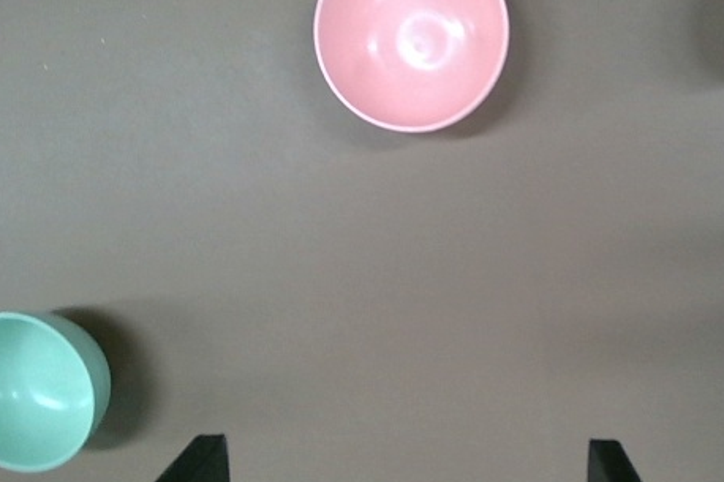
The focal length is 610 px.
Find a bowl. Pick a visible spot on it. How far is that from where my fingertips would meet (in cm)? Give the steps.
Where the fingertips would meet: at (414, 452), depth ≈ 16.4 cm
Bowl: at (410, 21), depth ≈ 46.4 cm
Ahead = object depth - fingertip depth = 46.4 - 16.4 = 30.0 cm
Right of the fingertips ≈ -2.3 cm
Down from the fingertips ≈ -21.8 cm
Distance = √(ahead² + right² + down²) = √(30.0² + (-2.3)² + (-21.8)²) = 37.2 cm
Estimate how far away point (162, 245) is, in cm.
52.4
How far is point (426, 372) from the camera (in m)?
0.51
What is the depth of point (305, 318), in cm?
51.9
